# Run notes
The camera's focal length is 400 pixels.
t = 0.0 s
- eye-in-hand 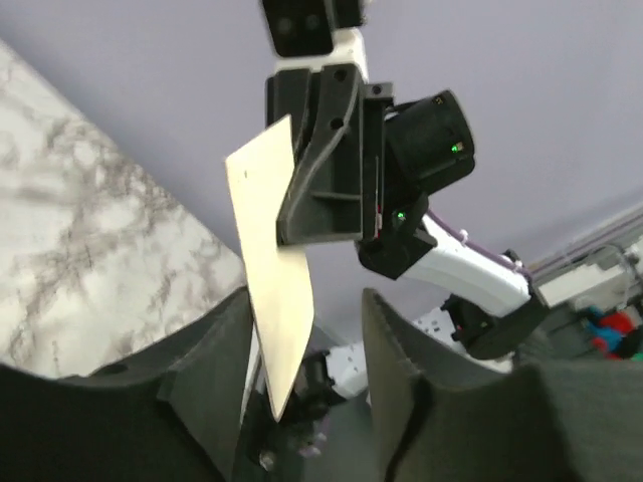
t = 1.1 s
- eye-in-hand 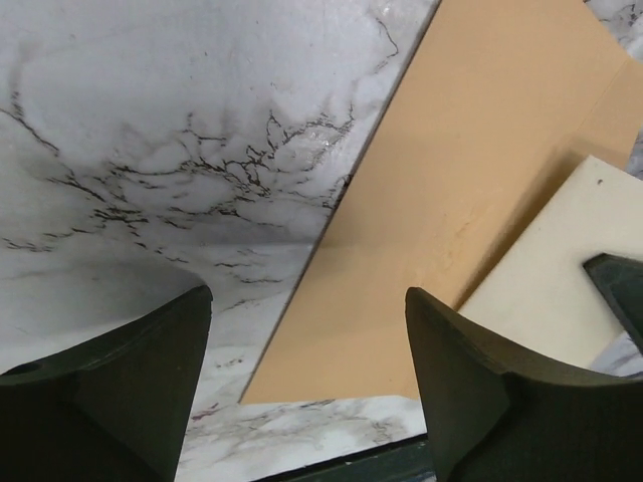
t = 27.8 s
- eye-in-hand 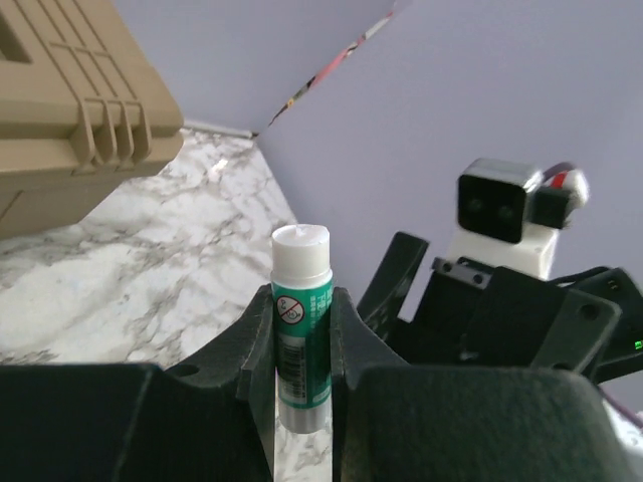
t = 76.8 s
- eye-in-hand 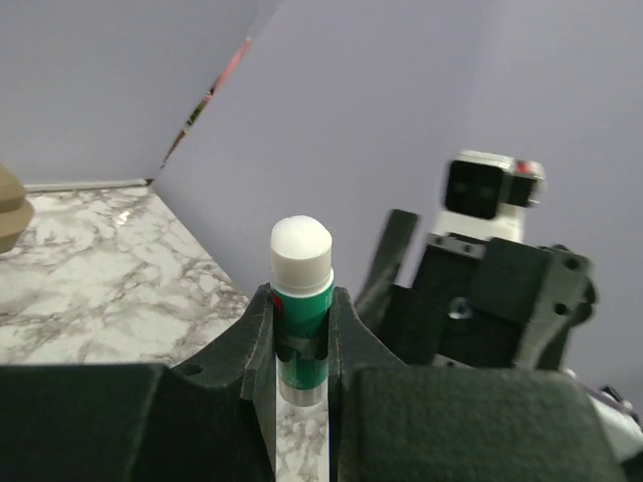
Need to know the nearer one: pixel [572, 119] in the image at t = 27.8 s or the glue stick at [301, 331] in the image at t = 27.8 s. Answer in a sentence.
It's the glue stick at [301, 331] in the image at t = 27.8 s.
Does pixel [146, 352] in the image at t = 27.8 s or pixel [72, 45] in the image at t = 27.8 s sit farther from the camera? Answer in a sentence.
Pixel [146, 352] in the image at t = 27.8 s is further away.
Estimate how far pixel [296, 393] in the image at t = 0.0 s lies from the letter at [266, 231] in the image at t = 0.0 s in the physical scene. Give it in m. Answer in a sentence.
It comes to 0.501m.
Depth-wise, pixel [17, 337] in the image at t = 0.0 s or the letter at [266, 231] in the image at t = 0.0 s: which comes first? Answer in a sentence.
The letter at [266, 231] in the image at t = 0.0 s is nearer.
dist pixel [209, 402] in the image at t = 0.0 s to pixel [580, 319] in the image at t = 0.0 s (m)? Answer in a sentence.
I'd say 2.917m.
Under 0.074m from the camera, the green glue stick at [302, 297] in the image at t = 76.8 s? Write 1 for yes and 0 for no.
0
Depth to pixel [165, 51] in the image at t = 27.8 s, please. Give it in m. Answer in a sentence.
It's 0.585m away.
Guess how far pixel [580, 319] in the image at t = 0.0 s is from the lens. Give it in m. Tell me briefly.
2.463m.
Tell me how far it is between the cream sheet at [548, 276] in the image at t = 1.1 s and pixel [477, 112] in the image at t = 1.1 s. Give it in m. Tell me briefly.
~0.100m
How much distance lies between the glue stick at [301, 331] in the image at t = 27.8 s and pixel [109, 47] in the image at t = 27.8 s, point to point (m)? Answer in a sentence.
It comes to 0.339m.
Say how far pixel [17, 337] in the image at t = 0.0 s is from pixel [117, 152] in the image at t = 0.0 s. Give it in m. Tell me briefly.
Approximately 0.391m.
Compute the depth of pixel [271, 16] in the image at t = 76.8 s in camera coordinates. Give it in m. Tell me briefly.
About 0.780m from the camera.
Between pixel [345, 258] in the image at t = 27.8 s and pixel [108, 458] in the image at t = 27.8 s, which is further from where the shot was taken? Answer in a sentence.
The farther one is pixel [345, 258] in the image at t = 27.8 s.
